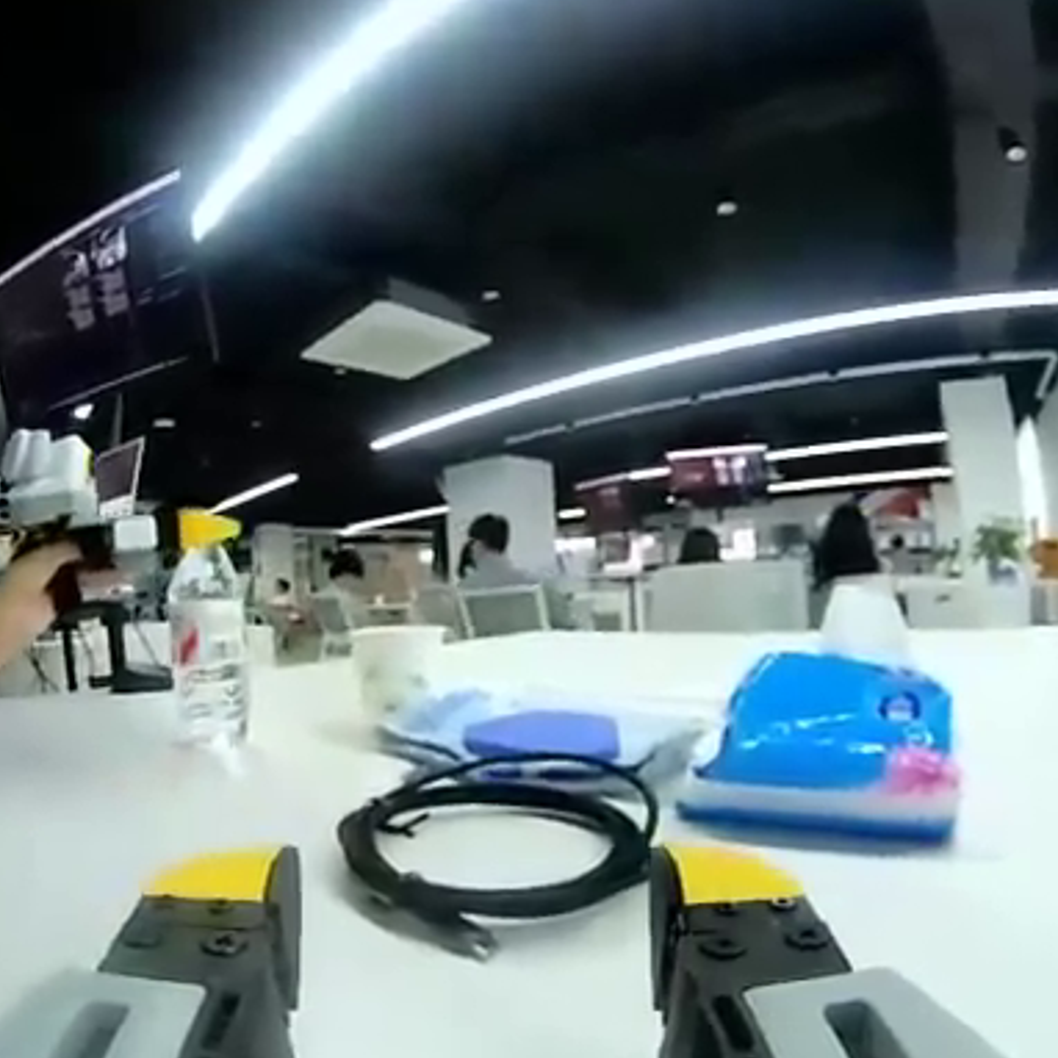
(1) Rotate the picture 90 degrees anticlockwise: which edge, top or bottom, is the bottle at (x=209, y=643) now closer to?
(A) bottom
(B) top
Solution: (A) bottom
(2) In the camera's view, which way would the white cup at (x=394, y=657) need to slide to line up with the bottle at (x=209, y=643): left or right?
(A) left
(B) right
Solution: (A) left
(3) Dragging both straight at the camera, does the blue tissue pack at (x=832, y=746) reach it before the bottle at (x=209, y=643)?
(A) yes
(B) no
Solution: (A) yes
(4) If the true camera distance of the white cup were mistakenly recorded as the distance of the blue tissue pack, would the recorded value for the blue tissue pack be too high or too low?
(A) too high
(B) too low
Solution: (A) too high
(5) Would 'it's to the left of the blue tissue pack' be a correct hint for locating the white cup in this photo?
(A) yes
(B) no
Solution: (A) yes
(6) Is the horizontal gap from the blue tissue pack to the right edge bigger than half the image width?
(A) no
(B) yes
Solution: (A) no
